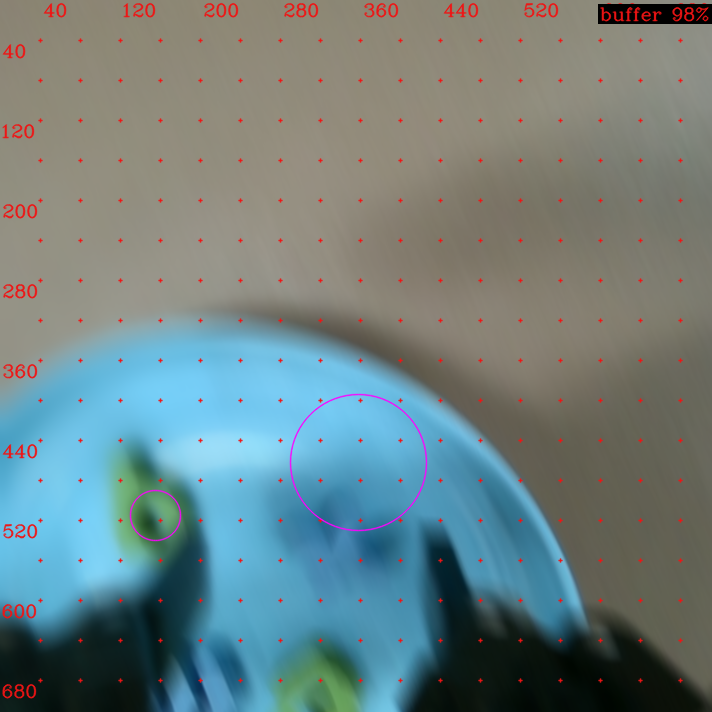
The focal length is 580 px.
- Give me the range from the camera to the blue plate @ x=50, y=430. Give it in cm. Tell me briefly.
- The depth is 17.6 centimeters.
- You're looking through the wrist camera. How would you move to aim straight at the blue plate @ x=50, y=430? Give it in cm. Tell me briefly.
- The offset is 8.2 centimeters to the left and 4.0 centimeters up.
